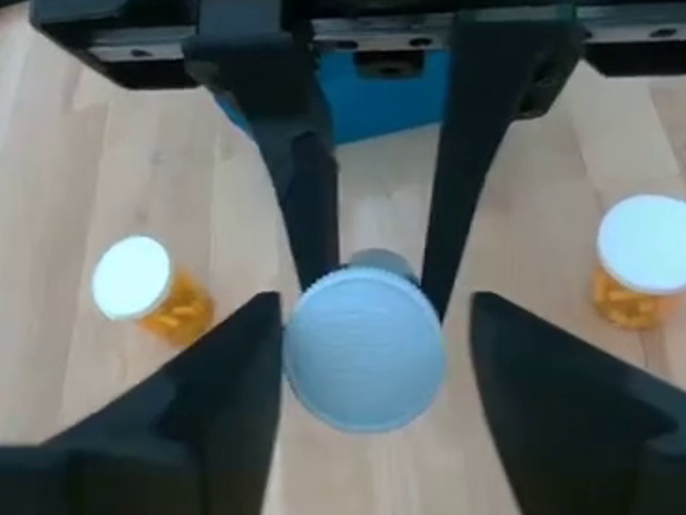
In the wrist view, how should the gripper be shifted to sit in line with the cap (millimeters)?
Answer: 3 millimetres to the left, 3 millimetres down.
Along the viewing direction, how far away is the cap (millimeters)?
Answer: 104 millimetres.
